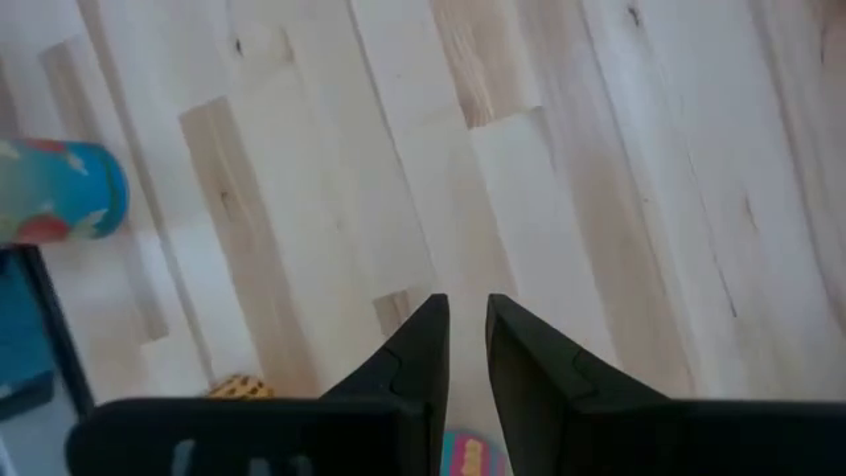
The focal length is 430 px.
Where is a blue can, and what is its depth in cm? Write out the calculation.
Pixel: (62, 180)
Opposite edges: (64, 142), (64, 239)
Apparent size = 239 − 142 = 97 px
Physical size ≈ 6.0 cm
Depth = focal length × physical size ÷ apparent size = 430 × 6.0 ÷ 97 = 26.6 cm
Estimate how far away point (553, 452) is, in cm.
6.4
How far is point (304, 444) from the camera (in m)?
0.035
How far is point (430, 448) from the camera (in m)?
0.064
